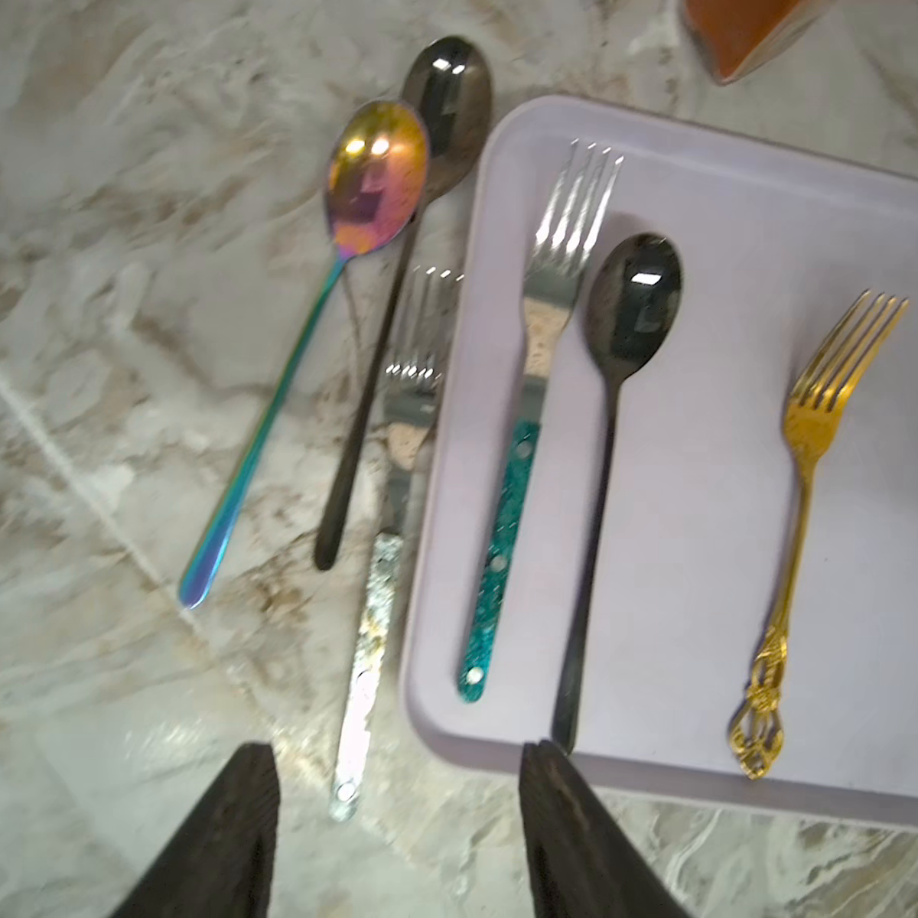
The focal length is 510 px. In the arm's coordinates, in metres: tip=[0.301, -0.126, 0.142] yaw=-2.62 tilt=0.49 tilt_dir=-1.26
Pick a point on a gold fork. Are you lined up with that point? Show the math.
Gold fork: pixel (824, 387)
Going straight down, the gripper lands at: (372, 603)
Offset right in the image: about 0.204 m
Offset up in the image: about 0.089 m
Image right, in the arm's axes = (cos(yaw), sin(yaw)) = (cos(-2.62), sin(-2.62)) = (-0.867, -0.498)
Image up, in the arm's axes = (-sin(yaw), cos(yaw)) = (0.498, -0.867)
Move = offset right * image right + offset up * image up = 0.204 * (-0.867, -0.498) + 0.089 * (0.498, -0.867) = (-0.133, -0.179) m
Goal = tip + move = (0.301, -0.126) + (-0.133, -0.179) = (0.168, -0.305) m
Distance to move = sqrt((-0.133)^2 + (-0.179)^2) = 0.223 m
Lined up (within 0.02 m)? 0.223 >= 0.02, so no
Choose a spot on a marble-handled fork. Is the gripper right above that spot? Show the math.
Marble-handled fork: pixel (421, 339)
Going straight down, the gripper lands at: (372, 603)
Offset right in the image: about 0.022 m
Offset up in the image: about 0.108 m
Image right, in the arm's axes = (cos(yaw), sin(yaw)) = (cos(-2.62), sin(-2.62)) = (-0.867, -0.498)
Image up, in the arm's axes = (-sin(yaw), cos(yaw)) = (0.498, -0.867)
Move = offset right * image right + offset up * image up = 0.022 * (-0.867, -0.498) + 0.108 * (0.498, -0.867) = (0.035, -0.105) m
Goal = tip + move = (0.301, -0.126) + (0.035, -0.105) = (0.336, -0.231) m
Distance to move = sqrt(0.035^2 + (-0.105)^2) = 0.111 m
Lined up (within 0.02 m)? 0.111 >= 0.02, so no
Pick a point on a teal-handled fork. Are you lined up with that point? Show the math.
Teal-handled fork: pixel (574, 212)
Going straight down, the gripper lands at: (372, 603)
Offset right in the image: about 0.090 m
Offset up in the image: about 0.161 m
Image right, in the arm's axes = (cos(yaw), sin(yaw)) = (cos(-2.62), sin(-2.62)) = (-0.867, -0.498)
Image up, in the arm's axes = (-sin(yaw), cos(yaw)) = (0.498, -0.867)
Move = offset right * image right + offset up * image up = 0.090 * (-0.867, -0.498) + 0.161 * (0.498, -0.867) = (0.002, -0.184) m
Goal = tip + move = (0.301, -0.126) + (0.002, -0.184) = (0.303, -0.310) m
Distance to move = sqrt(0.002^2 + (-0.184)^2) = 0.184 m
Lined up (within 0.02 m)? 0.184 >= 0.02, so no
